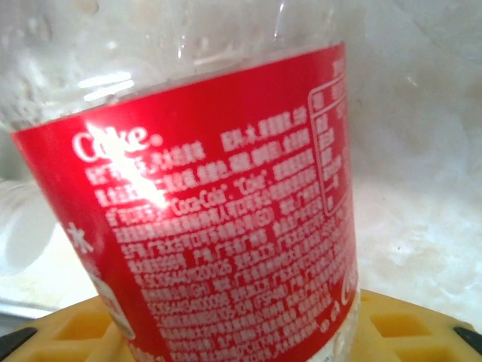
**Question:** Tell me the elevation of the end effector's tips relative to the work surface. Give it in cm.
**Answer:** ~7.0 cm

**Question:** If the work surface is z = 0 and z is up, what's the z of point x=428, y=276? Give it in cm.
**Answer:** ~0.0 cm

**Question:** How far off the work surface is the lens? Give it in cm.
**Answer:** ~14.9 cm

